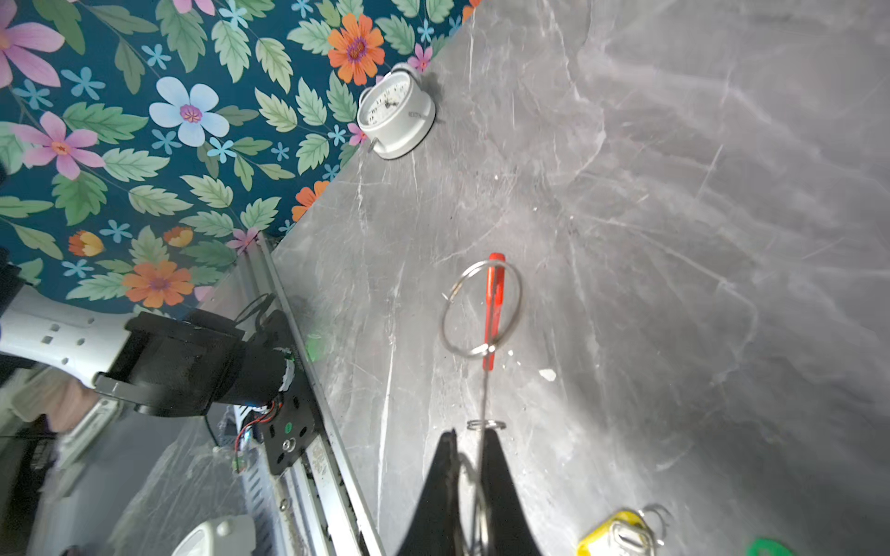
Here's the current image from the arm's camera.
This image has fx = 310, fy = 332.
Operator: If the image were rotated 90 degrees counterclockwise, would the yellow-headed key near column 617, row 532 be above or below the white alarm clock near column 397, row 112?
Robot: above
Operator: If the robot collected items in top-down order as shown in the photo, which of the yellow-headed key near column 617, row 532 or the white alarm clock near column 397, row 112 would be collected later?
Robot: the yellow-headed key
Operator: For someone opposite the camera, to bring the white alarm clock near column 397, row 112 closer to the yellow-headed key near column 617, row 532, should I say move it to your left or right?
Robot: left
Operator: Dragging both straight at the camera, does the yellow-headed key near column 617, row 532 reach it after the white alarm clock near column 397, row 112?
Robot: no
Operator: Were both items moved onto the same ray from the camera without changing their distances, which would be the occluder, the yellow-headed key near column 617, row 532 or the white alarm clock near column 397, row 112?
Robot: the yellow-headed key
